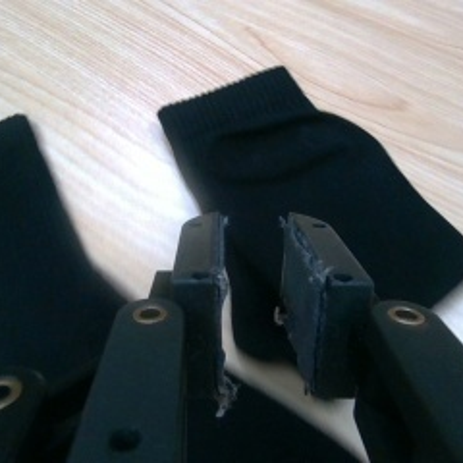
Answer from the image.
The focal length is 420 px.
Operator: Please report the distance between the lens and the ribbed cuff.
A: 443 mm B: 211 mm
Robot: B
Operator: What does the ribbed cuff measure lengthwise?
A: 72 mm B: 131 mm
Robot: A
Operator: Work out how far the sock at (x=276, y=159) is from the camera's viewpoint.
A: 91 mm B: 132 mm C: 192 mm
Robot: C
